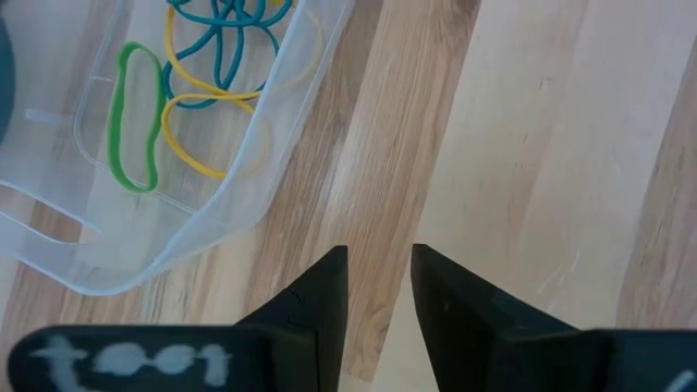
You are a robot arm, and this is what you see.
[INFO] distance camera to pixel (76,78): 193 mm
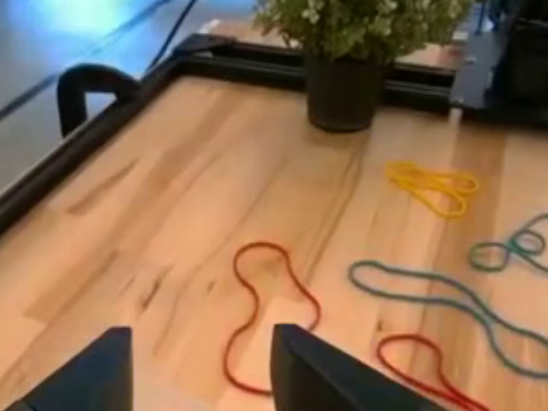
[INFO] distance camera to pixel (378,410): 74 mm
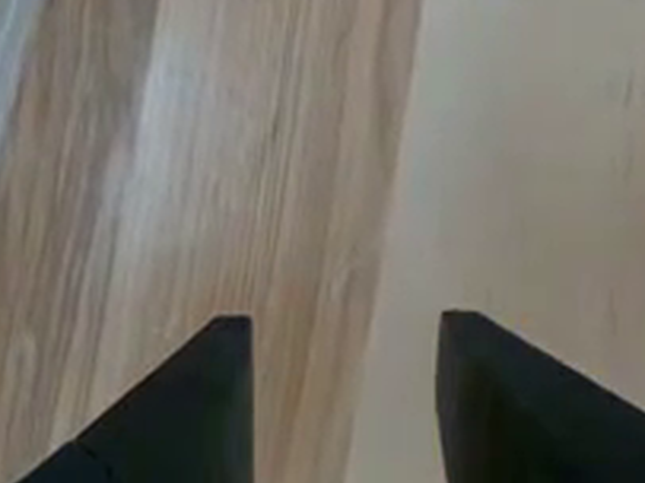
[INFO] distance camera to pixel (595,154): 168 mm
